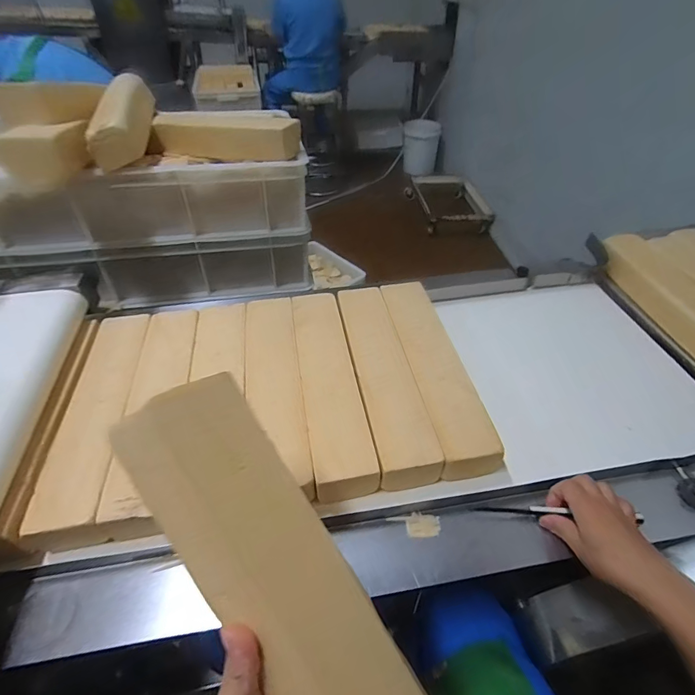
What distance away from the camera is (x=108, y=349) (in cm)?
63.7

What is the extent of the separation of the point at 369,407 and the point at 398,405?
1.53 inches

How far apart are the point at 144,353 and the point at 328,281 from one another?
4.259 feet

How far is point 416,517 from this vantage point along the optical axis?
478mm

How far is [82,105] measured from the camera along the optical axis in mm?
747

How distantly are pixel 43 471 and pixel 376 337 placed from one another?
0.46 meters

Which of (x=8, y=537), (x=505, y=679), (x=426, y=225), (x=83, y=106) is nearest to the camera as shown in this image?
(x=8, y=537)

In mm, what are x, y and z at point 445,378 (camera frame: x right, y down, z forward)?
(136, 43, 567)

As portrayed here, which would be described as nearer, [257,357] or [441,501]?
[441,501]

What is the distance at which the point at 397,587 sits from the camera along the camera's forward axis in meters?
0.43

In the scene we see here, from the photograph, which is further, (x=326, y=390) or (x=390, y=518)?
(x=326, y=390)

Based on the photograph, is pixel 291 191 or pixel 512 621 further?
pixel 291 191

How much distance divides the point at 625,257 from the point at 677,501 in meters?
0.48

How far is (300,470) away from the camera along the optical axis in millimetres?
478

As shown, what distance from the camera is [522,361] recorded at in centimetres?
101.2

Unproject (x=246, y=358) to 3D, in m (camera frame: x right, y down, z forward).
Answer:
(-0.149, 0.016, 0.612)

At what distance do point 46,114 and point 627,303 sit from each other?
106.7 centimetres

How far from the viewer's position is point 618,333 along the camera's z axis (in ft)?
2.60

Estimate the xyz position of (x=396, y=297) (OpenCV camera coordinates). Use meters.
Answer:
(0.084, -0.086, 0.711)

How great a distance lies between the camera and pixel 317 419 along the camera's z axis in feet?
1.74

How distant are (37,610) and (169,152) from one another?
2.594 feet

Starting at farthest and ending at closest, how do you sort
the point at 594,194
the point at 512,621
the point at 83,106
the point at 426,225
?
the point at 426,225 → the point at 594,194 → the point at 83,106 → the point at 512,621

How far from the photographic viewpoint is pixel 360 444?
500 millimetres
